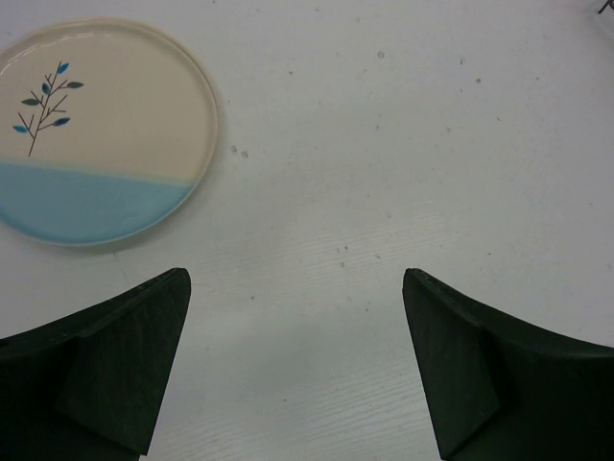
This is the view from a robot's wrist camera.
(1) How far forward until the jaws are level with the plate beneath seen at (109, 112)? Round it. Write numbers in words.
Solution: Twenty-two centimetres
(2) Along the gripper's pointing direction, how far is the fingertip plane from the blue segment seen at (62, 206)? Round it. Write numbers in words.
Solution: Thirteen centimetres
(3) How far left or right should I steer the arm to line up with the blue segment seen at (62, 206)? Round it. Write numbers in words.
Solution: Left by twenty centimetres
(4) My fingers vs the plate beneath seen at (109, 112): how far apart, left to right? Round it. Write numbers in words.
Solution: Left by seventeen centimetres
